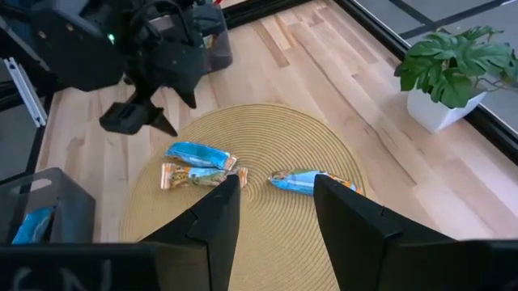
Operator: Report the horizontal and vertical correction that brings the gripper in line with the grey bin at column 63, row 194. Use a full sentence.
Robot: The in-plane displacement between the gripper axis and the grey bin at column 63, row 194 amounts to 282mm to the left and 140mm down.
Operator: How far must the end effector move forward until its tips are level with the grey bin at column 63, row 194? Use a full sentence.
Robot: Along the gripper's pointing direction, the grey bin at column 63, row 194 lies ahead of the fingertips by 220mm.
